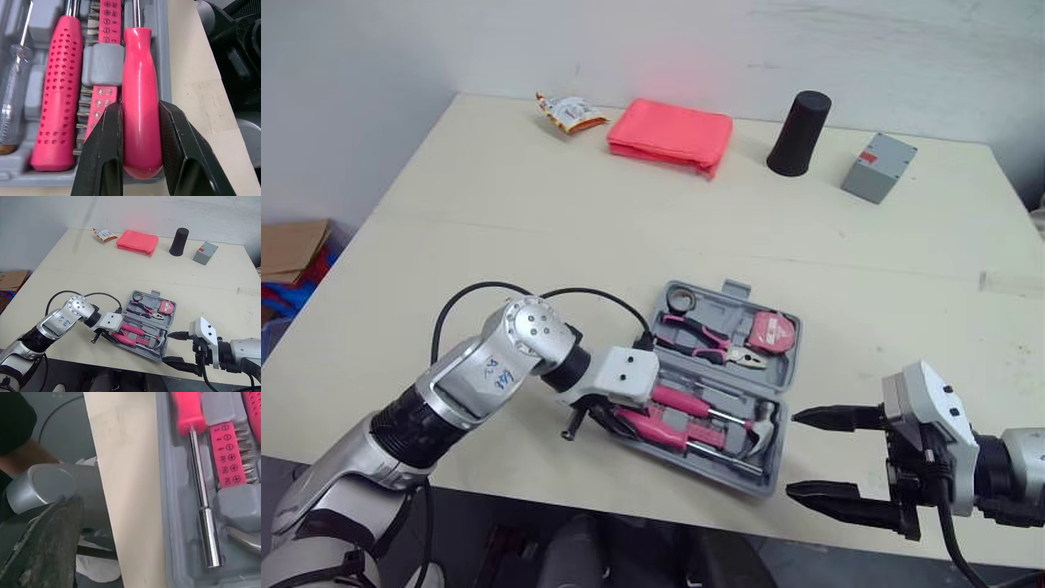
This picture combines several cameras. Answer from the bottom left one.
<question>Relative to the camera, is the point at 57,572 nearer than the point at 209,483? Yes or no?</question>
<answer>yes</answer>
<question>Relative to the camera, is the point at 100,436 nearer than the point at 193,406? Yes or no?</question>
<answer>no</answer>
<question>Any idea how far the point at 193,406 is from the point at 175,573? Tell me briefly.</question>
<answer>107 millimeters or so.</answer>
